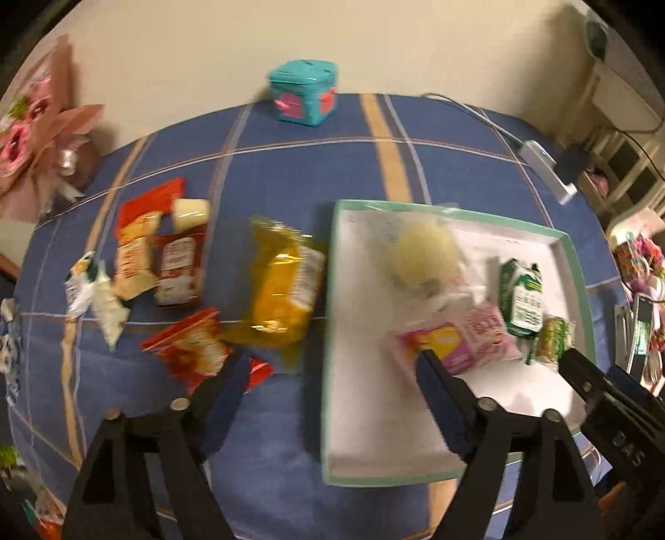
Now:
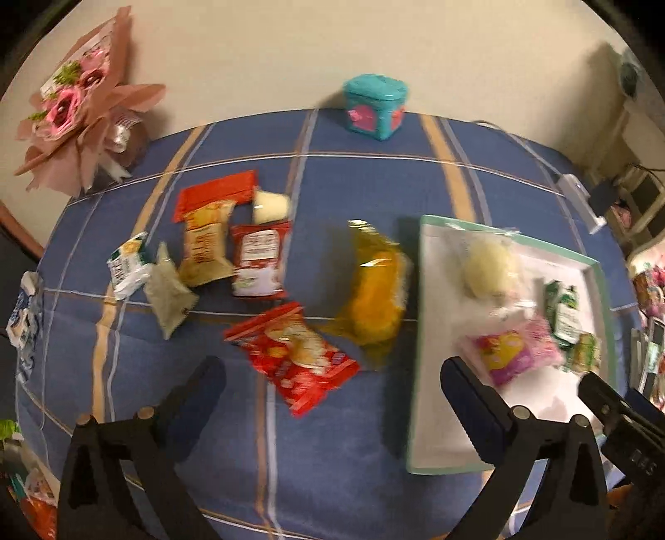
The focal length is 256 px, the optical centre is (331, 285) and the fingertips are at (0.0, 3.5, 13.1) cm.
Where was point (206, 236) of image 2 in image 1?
[133, 250]
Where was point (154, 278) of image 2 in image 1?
[96, 295]
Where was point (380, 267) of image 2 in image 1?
[280, 264]
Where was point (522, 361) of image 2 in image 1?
[458, 361]
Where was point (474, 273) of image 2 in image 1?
[401, 259]
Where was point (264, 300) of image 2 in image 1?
[187, 308]
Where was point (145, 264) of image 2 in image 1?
[92, 282]
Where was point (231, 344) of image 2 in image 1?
[149, 354]
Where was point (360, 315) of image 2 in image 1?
[261, 317]
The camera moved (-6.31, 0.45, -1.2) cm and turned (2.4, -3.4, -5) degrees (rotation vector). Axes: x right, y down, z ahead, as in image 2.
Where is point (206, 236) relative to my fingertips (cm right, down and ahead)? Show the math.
Match in image 1: (133, 250)
Lens distortion: too large to triangulate
Depth by eye ≈ 22.3 cm
Right of the camera ≈ -12.1 cm
Down from the camera ≈ -4.8 cm
From the fingertips = (right, down, depth) - fingertips = (-12.1, -4.8, 22.3) - (0.0, 3.5, 13.1) = (-12.1, -8.3, 9.2) cm
Would the fingertips close on that exact spot? no
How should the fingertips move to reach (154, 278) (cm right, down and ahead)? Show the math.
Match in image 1: (96, 295)
Lens distortion: too large to triangulate
Depth by eye ≈ 21.0 cm
Right of the camera ≈ -17.6 cm
Down from the camera ≈ -0.8 cm
From the fingertips = (right, down, depth) - fingertips = (-17.6, -0.8, 21.0) - (0.0, 3.5, 13.1) = (-17.6, -4.3, 7.9) cm
Would the fingertips close on that exact spot? no
